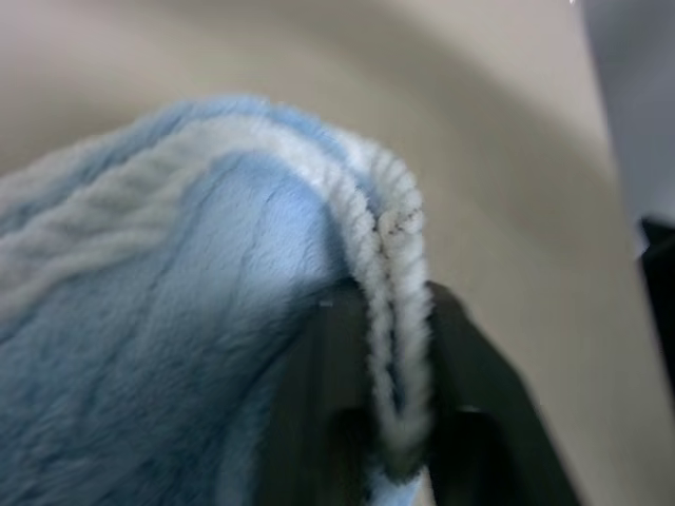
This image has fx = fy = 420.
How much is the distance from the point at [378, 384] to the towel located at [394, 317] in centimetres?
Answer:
1.2 centimeters
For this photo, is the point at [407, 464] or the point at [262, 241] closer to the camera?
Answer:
the point at [407, 464]
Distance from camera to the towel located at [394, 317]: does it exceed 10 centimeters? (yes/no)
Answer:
no
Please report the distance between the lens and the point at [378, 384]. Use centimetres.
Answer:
6.4 centimeters
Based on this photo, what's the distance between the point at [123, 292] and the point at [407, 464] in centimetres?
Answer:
5.4 centimeters
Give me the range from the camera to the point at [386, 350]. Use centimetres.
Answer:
6.8 centimeters
